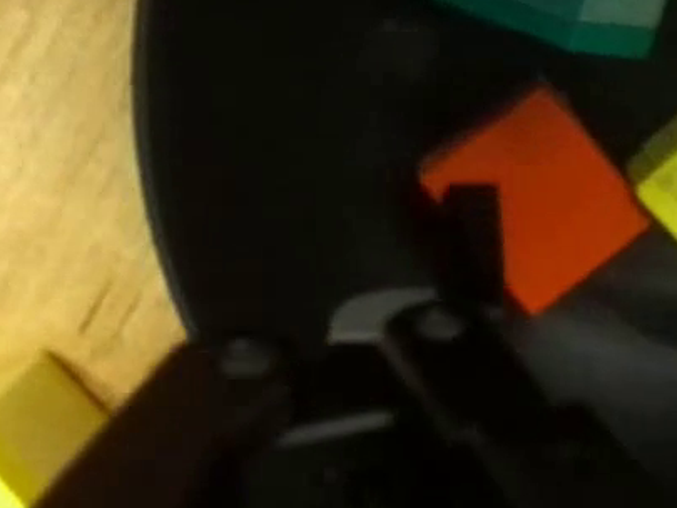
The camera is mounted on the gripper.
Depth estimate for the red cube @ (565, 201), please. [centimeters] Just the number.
20.7
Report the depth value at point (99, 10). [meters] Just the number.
0.233
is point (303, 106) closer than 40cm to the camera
Yes
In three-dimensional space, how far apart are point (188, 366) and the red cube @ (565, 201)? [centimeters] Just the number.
10.5
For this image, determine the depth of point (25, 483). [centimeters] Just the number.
22.2
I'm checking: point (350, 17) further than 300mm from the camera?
No
